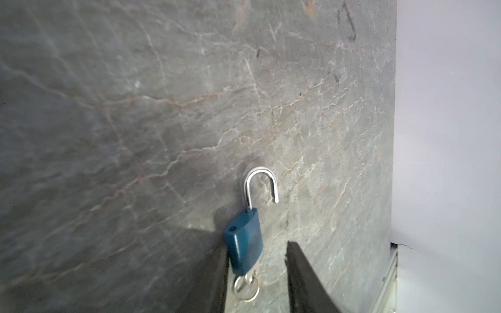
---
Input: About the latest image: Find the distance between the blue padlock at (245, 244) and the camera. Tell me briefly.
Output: 9.4 centimeters or so.
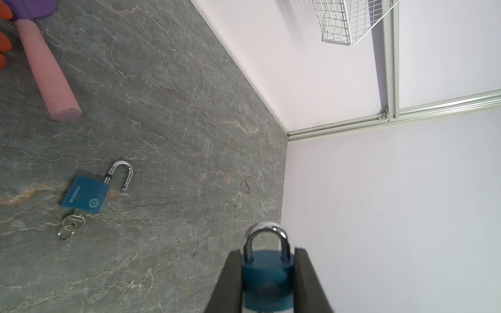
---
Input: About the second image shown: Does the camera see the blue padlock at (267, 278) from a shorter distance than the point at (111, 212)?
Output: yes
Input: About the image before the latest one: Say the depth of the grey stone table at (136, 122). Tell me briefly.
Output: About 7.0 centimeters.
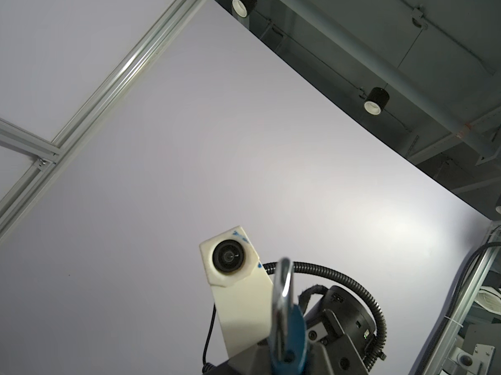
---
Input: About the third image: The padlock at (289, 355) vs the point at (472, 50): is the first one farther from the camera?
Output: no
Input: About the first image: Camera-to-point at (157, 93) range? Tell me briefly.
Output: Maybe 7.4 centimeters.
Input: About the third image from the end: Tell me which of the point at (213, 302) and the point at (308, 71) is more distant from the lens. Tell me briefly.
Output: The point at (308, 71).
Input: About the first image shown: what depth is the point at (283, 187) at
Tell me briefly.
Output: 13.1 centimeters.
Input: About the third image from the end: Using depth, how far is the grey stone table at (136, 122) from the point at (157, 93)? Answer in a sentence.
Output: My estimate is 1.4 centimeters.
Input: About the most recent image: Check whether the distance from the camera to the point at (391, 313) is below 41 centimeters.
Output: no
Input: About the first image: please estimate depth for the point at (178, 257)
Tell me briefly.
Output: Roughly 8.3 centimeters.
